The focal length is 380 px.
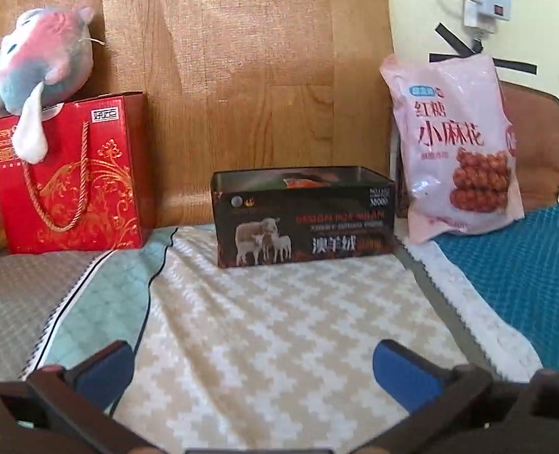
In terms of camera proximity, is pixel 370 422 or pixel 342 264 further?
pixel 342 264

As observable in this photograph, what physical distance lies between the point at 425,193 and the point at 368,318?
0.211m

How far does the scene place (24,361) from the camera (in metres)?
0.244

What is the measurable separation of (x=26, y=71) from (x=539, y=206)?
77.9 centimetres

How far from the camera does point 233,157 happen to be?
21.72 inches

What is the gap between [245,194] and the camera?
1.268 ft

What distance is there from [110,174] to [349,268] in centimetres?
30.2

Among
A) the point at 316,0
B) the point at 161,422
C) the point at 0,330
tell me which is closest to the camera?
the point at 161,422

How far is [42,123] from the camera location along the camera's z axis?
0.391m

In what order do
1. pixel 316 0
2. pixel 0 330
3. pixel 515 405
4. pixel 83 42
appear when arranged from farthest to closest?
pixel 316 0 → pixel 83 42 → pixel 0 330 → pixel 515 405

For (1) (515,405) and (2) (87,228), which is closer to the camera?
(1) (515,405)

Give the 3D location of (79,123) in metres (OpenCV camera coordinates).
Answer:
(-0.237, -0.129, 0.402)

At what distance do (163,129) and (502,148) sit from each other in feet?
1.546

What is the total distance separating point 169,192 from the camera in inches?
21.97

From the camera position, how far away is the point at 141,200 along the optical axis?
477 millimetres

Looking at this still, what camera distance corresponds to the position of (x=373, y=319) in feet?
1.017

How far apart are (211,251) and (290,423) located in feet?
0.873

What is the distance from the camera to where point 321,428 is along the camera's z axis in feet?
0.680

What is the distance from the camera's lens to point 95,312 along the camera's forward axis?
31.1 centimetres

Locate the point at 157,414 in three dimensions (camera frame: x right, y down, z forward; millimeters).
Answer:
(-78, 120, 214)

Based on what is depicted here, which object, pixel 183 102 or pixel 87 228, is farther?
pixel 183 102

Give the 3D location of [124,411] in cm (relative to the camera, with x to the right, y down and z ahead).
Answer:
(-10.0, 11.9, 21.2)

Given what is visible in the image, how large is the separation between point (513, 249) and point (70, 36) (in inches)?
23.99
